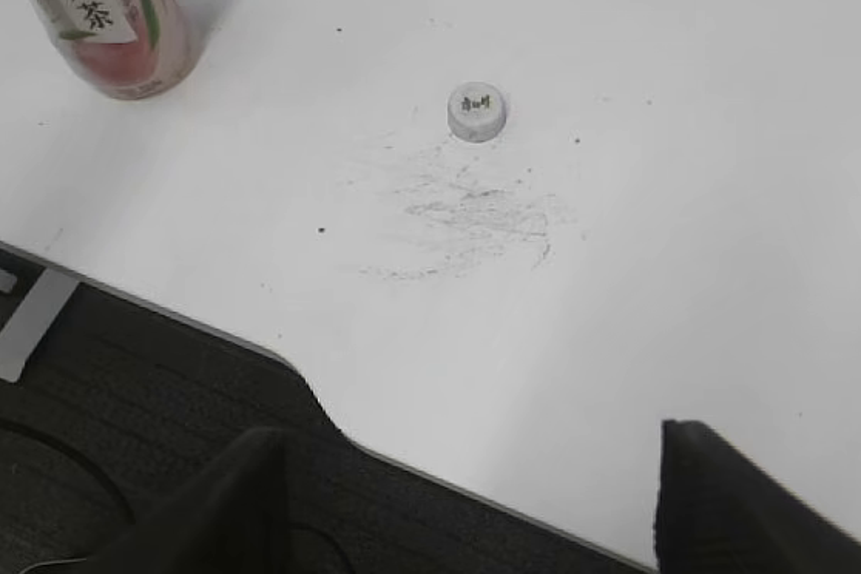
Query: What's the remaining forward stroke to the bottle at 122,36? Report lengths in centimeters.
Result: ~29.9 cm.
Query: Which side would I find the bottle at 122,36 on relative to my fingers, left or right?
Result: Left.
